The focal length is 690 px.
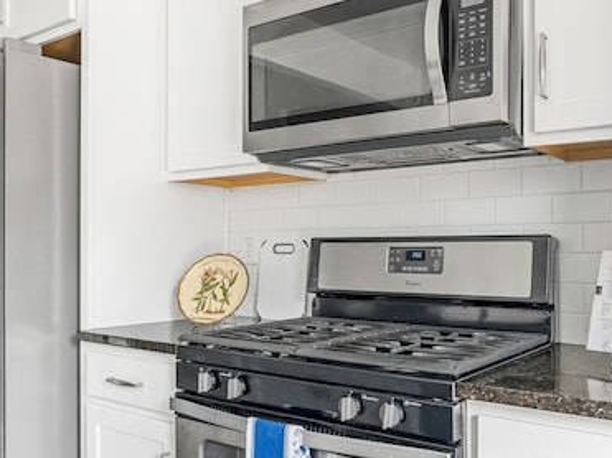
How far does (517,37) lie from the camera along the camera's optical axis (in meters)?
1.63

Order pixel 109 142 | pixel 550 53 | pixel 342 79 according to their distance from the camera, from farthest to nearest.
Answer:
1. pixel 109 142
2. pixel 342 79
3. pixel 550 53

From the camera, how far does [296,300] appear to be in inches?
93.5

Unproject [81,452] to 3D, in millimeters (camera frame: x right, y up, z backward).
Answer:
(-716, -713, -2179)

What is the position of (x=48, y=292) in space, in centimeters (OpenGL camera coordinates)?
(-81, -20, -217)

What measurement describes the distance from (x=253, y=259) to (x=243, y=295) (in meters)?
0.24

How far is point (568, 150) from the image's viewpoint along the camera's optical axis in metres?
1.75

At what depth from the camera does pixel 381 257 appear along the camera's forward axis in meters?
2.15

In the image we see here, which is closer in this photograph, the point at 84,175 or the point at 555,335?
the point at 555,335

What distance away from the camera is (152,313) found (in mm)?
2372

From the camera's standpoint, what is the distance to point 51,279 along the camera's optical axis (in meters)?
2.17

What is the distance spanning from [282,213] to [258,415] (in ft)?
3.33

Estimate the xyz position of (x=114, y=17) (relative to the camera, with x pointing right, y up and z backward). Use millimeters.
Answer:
(-624, 689, -2291)

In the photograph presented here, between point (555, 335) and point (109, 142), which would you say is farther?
point (109, 142)

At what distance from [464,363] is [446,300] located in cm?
63

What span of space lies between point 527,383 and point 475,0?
0.88 metres

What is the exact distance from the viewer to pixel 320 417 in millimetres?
1491

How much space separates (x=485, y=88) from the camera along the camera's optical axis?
63.1 inches

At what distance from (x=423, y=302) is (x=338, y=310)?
31 centimetres

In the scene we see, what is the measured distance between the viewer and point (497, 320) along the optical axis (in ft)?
6.23

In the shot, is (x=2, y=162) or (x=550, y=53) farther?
(x=2, y=162)

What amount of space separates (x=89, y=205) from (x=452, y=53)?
120 centimetres

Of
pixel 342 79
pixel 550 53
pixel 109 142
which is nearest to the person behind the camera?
pixel 550 53
